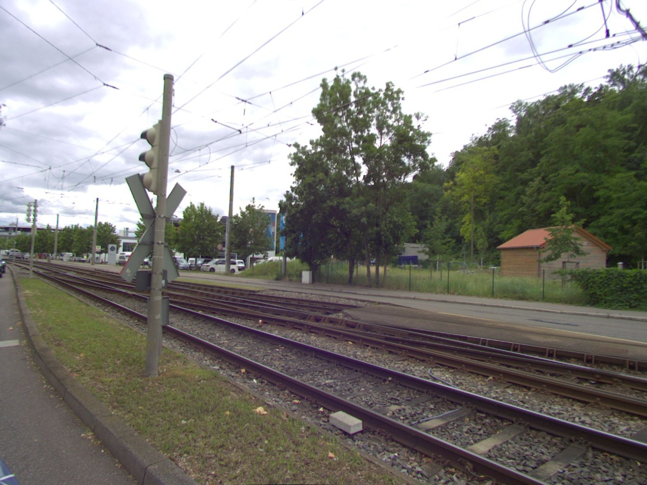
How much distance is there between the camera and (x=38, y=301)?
10.4 meters

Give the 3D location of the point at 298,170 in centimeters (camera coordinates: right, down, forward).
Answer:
(-176, -485, 2796)

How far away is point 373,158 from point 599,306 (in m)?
14.0

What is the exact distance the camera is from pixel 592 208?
5273 cm

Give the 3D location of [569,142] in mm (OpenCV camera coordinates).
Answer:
(30333, -12105, 52469)

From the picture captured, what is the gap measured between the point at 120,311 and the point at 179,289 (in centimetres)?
863

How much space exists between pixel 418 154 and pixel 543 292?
10.6m

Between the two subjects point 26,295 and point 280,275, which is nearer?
point 26,295

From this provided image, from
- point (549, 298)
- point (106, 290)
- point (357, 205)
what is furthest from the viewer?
point (357, 205)

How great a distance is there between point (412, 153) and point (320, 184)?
625 cm

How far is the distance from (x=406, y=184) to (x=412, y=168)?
1382mm

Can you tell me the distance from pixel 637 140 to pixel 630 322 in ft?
179

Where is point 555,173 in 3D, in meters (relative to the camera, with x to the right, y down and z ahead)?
(28.13, -8.16, 51.56)

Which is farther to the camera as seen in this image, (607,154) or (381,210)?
(607,154)

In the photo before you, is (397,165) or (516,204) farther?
(516,204)

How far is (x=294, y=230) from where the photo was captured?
35.4m

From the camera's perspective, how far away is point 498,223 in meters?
69.0

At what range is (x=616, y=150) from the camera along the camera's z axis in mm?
52829

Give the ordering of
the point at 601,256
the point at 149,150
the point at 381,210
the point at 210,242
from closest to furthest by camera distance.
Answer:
the point at 149,150 → the point at 381,210 → the point at 601,256 → the point at 210,242

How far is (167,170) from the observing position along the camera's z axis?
4.63 m

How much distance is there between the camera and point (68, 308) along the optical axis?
945cm

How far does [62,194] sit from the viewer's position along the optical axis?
93.8 feet

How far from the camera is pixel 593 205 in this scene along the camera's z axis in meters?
52.8
